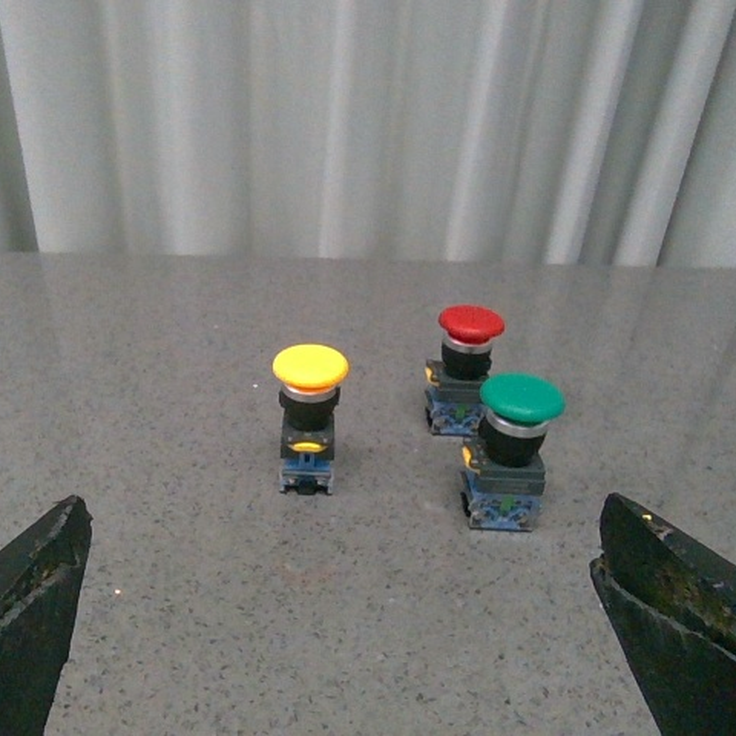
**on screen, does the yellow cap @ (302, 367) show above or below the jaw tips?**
above

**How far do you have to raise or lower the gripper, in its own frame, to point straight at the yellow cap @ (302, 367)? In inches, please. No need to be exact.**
down 3 in

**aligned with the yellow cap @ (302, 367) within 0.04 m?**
nope

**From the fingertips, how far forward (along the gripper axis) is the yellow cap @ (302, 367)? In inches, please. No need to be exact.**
8 in

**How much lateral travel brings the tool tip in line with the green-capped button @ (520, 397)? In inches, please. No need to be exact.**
right 4 in

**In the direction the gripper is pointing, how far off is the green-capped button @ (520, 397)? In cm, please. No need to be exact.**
15 cm

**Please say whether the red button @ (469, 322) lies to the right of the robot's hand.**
yep

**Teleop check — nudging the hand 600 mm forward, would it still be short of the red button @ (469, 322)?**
nope

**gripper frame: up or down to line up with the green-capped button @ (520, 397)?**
down

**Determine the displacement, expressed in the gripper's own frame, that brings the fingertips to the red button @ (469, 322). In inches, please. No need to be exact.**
right 4 in / down 3 in / forward 10 in

